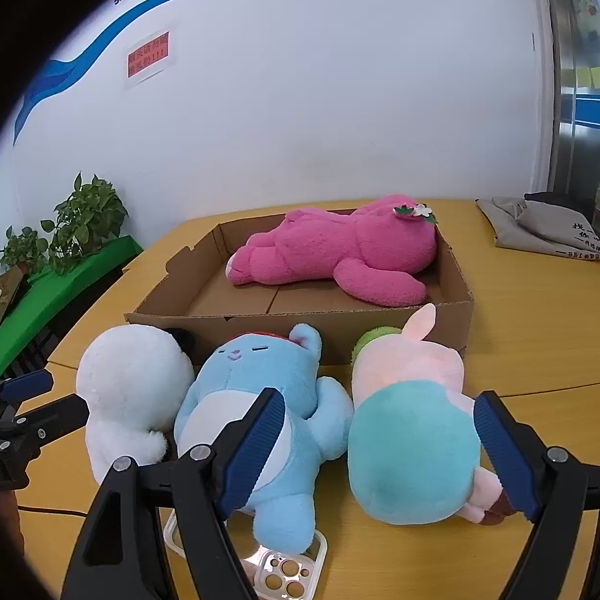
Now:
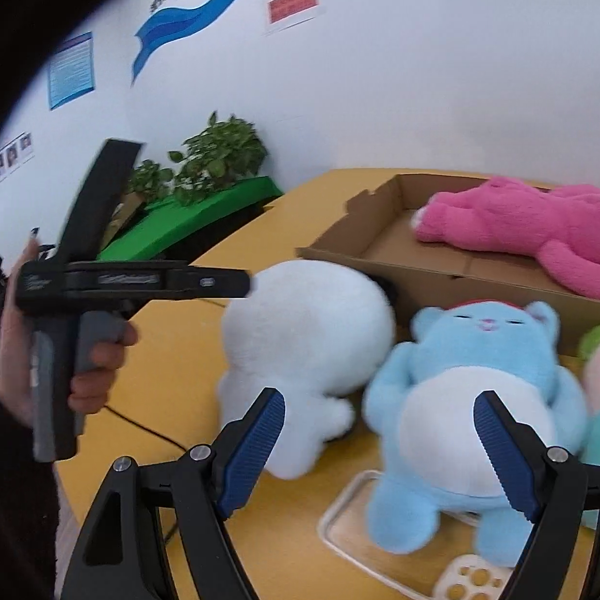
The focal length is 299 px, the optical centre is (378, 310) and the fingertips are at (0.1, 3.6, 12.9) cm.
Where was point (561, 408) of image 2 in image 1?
[316, 415]
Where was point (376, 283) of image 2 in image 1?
[171, 335]
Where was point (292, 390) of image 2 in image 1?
[123, 430]
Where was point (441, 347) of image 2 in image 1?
[204, 379]
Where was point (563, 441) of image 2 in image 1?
[314, 444]
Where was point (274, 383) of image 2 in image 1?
[110, 425]
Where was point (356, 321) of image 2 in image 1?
[154, 369]
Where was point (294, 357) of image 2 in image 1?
[117, 404]
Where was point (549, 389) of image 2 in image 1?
[303, 399]
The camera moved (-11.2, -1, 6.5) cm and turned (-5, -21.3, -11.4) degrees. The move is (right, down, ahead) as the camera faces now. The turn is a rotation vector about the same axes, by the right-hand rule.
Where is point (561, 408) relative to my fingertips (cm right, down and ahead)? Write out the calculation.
In image 1: (316, 415)
Lens distortion: too large to triangulate
Depth by eye ≈ 18.3 cm
Right of the camera ≈ 13.5 cm
Down from the camera ≈ 7.3 cm
From the fingertips = (right, down, depth) - fingertips = (13.5, 7.3, 18.3) - (0.1, 3.6, 12.9) = (13.4, 3.7, 5.4) cm
If I closed now, would that point be between the fingertips? no
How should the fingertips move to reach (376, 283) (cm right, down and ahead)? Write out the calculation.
In image 1: (171, 335)
Lens distortion: too large to triangulate
Depth by eye ≈ 30.0 cm
Right of the camera = (x - centre x) · depth / focal length = (376 - 378) · 30.0 / 299 = -0.2 cm
Down from the camera = (y - centre y) · depth / focal length = (283 - 310) · 30.0 / 299 = -2.7 cm
From the fingertips = (right, down, depth) - fingertips = (-0.2, -2.7, 30.0) - (0.1, 3.6, 12.9) = (-0.3, -6.3, 17.1) cm
If I closed now, would that point be between the fingertips? no
